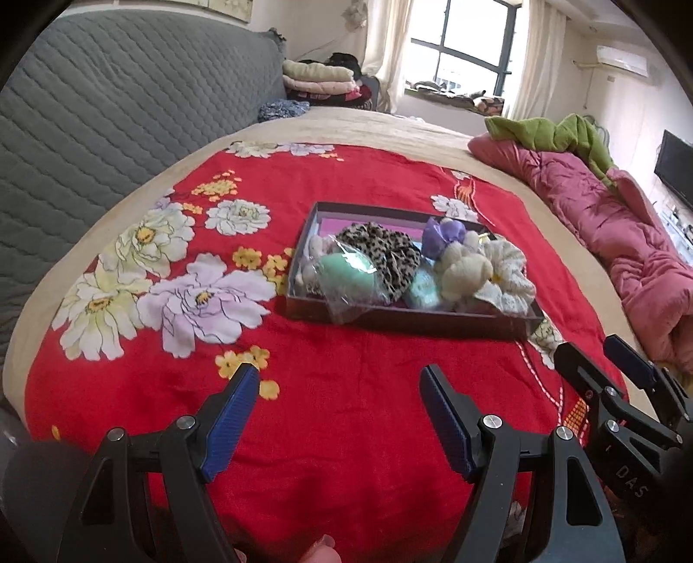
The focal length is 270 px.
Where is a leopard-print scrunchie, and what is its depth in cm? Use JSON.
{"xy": [381, 256], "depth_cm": 26.9}
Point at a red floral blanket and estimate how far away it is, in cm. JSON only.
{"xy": [346, 411], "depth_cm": 20.9}
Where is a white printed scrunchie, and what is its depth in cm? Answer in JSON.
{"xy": [507, 276], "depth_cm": 25.7}
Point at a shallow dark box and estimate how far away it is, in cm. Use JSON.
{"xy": [402, 322], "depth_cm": 26.0}
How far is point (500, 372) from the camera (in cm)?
24.7
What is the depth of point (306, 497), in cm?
15.5
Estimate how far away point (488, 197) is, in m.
0.59
